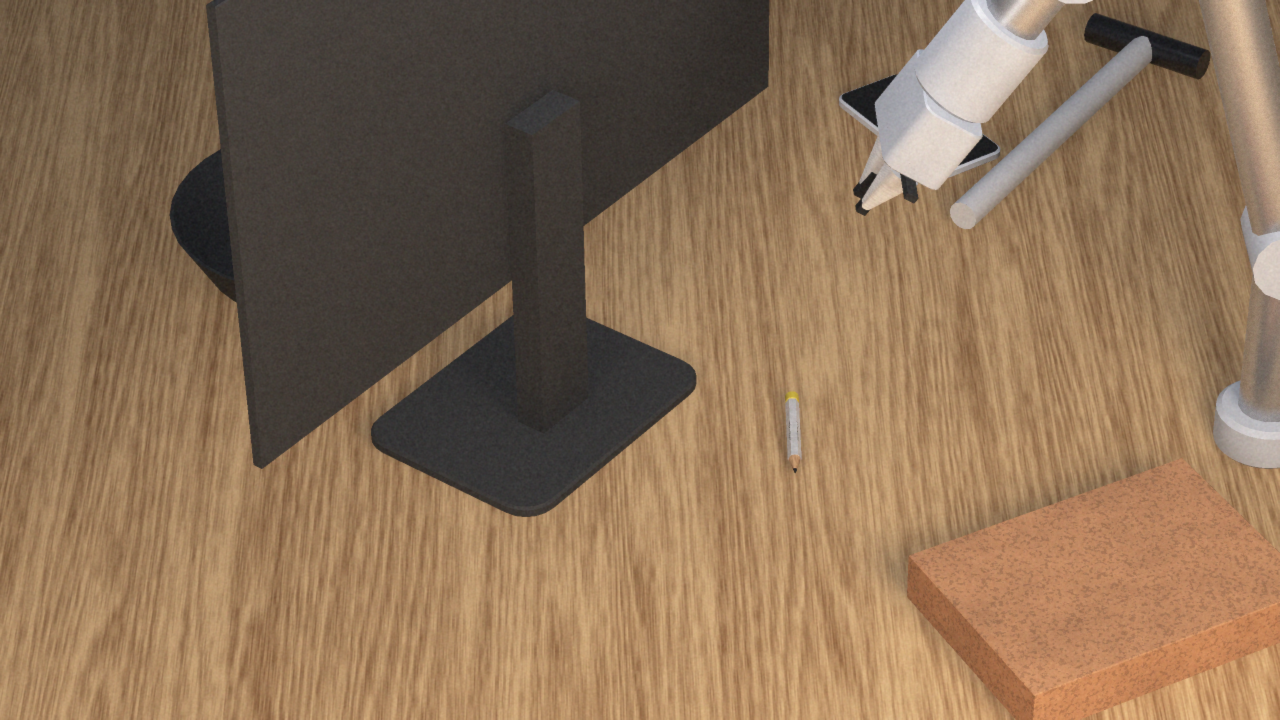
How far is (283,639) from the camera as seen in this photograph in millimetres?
2498

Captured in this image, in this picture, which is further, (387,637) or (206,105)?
(206,105)

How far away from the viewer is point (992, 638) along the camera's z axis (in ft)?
7.964

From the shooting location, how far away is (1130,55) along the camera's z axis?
3.049 metres

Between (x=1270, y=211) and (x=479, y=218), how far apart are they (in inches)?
22.22

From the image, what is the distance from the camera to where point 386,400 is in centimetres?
271.6

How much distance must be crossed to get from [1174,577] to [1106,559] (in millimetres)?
50

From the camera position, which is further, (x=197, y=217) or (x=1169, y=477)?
(x=197, y=217)

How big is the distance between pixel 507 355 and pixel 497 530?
0.657 ft

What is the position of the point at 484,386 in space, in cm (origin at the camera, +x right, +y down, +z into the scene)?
(-12.0, 2.0, 271.2)

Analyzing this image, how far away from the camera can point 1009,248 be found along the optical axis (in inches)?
112.80

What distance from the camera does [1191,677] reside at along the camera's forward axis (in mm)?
2453

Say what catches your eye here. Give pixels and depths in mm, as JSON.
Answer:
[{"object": "hammer", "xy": [1081, 107], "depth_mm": 2988}]

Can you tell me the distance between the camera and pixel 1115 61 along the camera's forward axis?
3.040m

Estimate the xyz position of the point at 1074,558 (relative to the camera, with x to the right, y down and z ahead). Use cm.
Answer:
(30.7, 14.0, 249.4)

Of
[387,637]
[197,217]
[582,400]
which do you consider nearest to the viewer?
[387,637]

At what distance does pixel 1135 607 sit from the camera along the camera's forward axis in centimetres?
245.1

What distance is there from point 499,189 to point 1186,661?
59.2 cm
